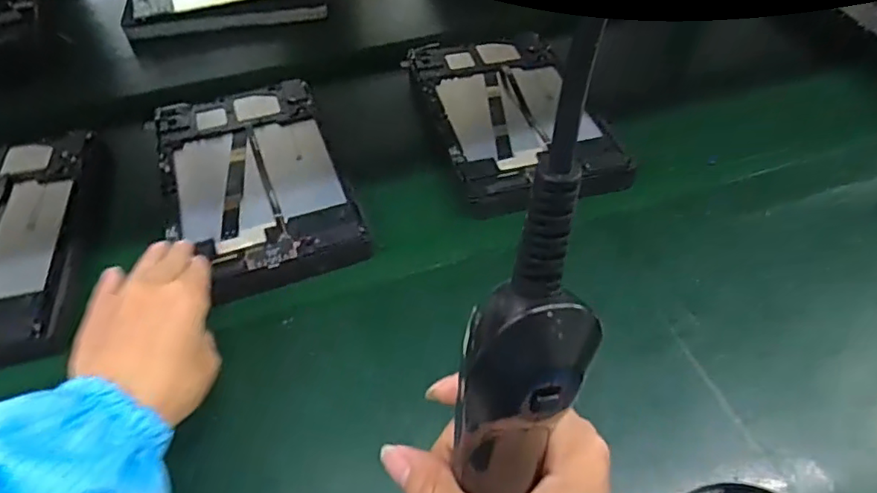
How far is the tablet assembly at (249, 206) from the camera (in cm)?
50.0
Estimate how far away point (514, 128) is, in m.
0.550
